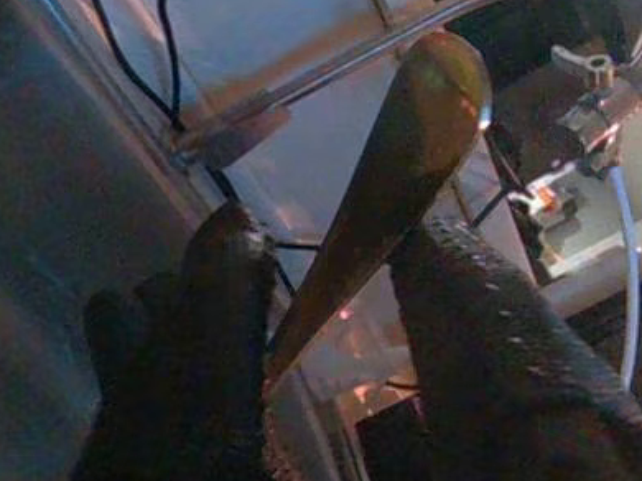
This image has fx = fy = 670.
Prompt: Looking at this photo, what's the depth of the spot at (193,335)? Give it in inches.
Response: 2.8 in.

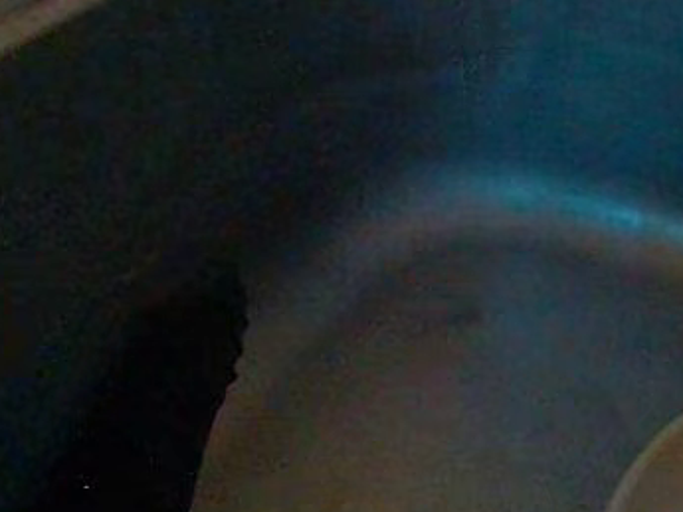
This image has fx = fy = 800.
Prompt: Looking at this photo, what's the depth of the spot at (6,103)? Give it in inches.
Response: 10.1 in.

